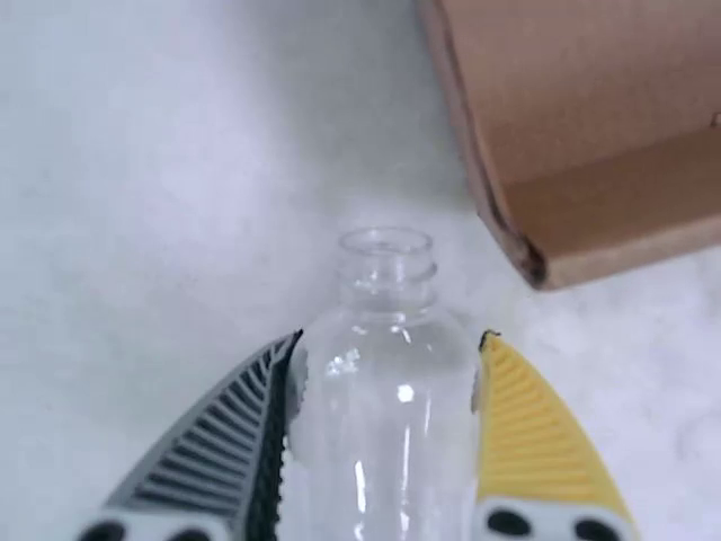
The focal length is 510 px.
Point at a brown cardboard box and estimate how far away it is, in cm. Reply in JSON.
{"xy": [584, 102], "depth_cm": 10.8}
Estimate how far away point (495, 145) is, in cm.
11.2
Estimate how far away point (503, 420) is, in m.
0.114
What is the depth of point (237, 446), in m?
0.108
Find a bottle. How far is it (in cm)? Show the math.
Pixel: (384, 427)
Endpoints: (287, 384), (478, 384)
Size in pixels = 478 - 287 = 191 px
Actual size: about 4.8 cm
Distance from the camera = focal length * actual size / size in pixels = 510 * 4.8 / 191 = 12.8 cm
